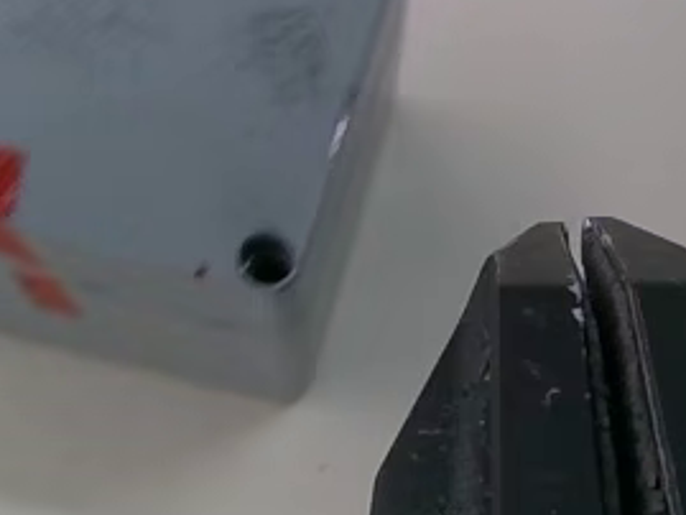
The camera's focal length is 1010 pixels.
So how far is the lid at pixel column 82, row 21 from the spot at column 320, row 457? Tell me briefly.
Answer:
Looks like 8.3 centimetres.
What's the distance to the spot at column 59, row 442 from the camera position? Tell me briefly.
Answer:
Somewhere near 18.1 centimetres.
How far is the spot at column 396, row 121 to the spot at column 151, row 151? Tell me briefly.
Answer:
Around 7.8 centimetres.
